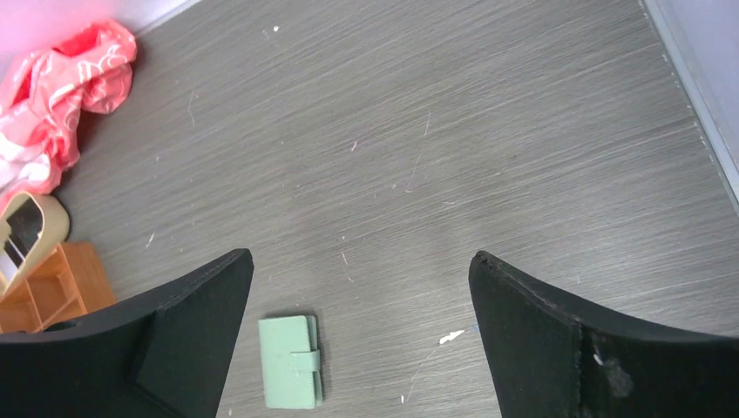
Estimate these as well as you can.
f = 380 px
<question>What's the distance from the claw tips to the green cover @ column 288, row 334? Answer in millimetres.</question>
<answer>332 millimetres</answer>
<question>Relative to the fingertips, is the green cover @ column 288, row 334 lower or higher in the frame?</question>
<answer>lower</answer>
